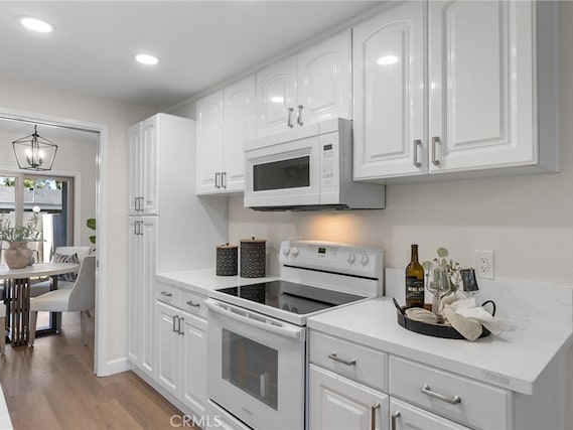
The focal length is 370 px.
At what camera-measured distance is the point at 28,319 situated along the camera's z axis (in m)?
3.84

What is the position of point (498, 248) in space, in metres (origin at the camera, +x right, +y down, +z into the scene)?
(0.90, 0.14, 1.57)

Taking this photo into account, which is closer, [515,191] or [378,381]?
[378,381]

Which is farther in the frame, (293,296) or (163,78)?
(163,78)

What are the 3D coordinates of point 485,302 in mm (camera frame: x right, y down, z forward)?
(783, 344, 1460)

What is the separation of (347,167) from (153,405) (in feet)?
6.86

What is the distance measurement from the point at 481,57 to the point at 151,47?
1.73 m

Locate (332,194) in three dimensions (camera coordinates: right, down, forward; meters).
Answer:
(0.22, -0.09, 1.76)

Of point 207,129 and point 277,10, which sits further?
point 207,129

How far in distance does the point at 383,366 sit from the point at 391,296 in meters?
0.66

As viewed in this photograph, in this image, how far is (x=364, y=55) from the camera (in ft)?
5.66

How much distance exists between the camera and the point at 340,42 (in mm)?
1832

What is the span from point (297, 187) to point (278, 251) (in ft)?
2.56

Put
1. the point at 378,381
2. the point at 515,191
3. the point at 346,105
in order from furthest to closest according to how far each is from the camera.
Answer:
1. the point at 346,105
2. the point at 515,191
3. the point at 378,381

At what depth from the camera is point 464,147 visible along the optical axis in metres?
1.39

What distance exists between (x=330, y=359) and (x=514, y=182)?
103 centimetres

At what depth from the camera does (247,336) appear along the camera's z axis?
1.84 metres

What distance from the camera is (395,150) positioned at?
5.26 ft

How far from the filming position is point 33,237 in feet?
16.1

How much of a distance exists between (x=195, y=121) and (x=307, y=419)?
2245 millimetres

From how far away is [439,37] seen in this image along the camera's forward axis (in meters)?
1.45

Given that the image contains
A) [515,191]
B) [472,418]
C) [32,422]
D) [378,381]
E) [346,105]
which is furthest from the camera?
[32,422]

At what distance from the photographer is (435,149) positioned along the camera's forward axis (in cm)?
146
